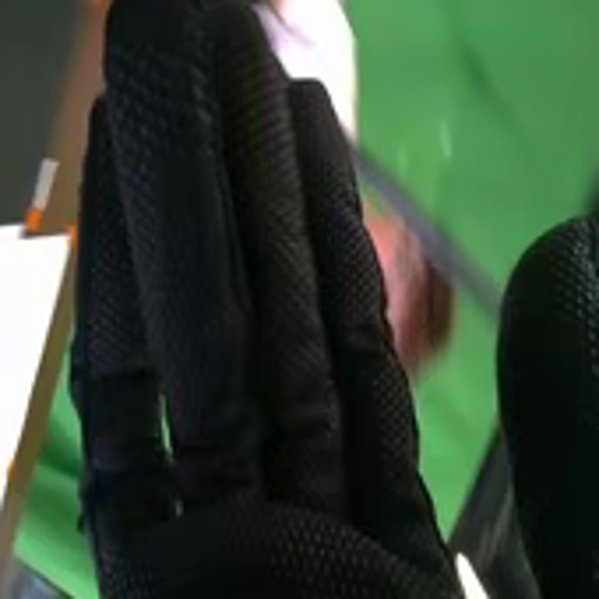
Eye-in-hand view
what depth is point <533, 22> at
Report lengths in m. Leave out the unit.
Answer: 0.872
I need to know which of point <544, 220> and point <51, 280> is farther from the camera.
Answer: point <544, 220>
Measure how far point <51, 280> and point <54, 96> are from each other. Report lengths in m. Leave out the unit.
Answer: 0.111
camera to point <54, 1> longer than camera to point <498, 121>? (Y/N)
Answer: N.
the depth at point <572, 107>, in m? Leave out the unit.
Answer: 0.915
Point <54, 1> from point <544, 220>, distance, in m? Leave out the unit.
Answer: 1.043
What's the distance from my viewpoint to point <54, 96>, in m? Leave out the unit.
Answer: 0.271
